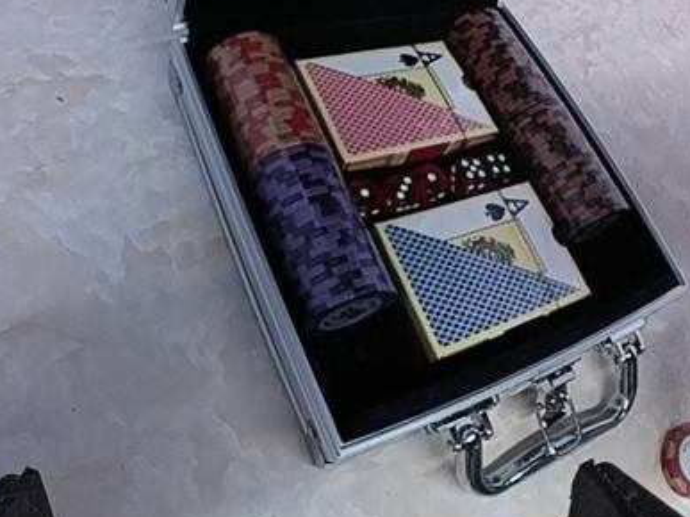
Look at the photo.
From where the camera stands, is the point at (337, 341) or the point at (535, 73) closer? The point at (337, 341).
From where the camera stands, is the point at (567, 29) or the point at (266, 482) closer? The point at (266, 482).
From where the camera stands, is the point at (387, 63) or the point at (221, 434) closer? The point at (221, 434).
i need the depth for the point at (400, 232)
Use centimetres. 27.1 cm.
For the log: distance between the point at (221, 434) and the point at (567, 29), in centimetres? 36.6 cm.
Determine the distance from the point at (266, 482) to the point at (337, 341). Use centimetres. 6.3 cm.
